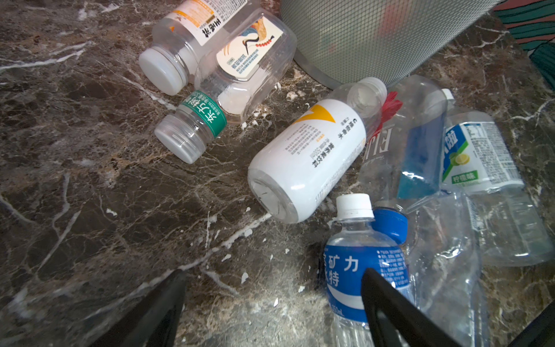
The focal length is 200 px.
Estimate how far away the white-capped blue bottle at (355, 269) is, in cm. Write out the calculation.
True size ≈ 6.0 cm
Edge pixels: (325, 272), (405, 266)
Size in pixels = √((405 − 325)² + (272 − 266)²) = 80 px
Depth = focal length × true size / size in pixels = 200 × 6.0 / 80 = 15.0 cm
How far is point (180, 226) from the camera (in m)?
0.176
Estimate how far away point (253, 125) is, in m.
0.226
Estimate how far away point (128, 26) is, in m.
0.228
